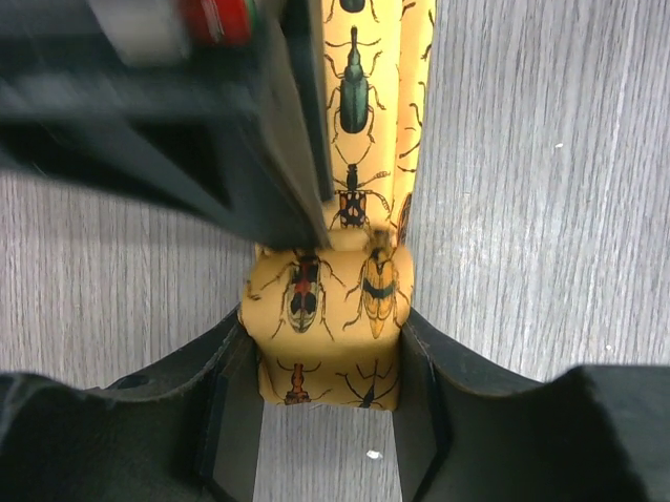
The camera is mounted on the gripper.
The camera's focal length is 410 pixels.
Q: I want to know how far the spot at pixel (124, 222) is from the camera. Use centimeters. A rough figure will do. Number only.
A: 15
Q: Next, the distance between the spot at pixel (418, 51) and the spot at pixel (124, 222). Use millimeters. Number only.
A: 119
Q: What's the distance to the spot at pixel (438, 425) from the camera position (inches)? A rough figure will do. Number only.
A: 3
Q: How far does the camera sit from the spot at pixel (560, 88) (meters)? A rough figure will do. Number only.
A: 0.14
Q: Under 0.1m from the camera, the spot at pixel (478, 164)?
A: No
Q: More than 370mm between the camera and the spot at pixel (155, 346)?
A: No
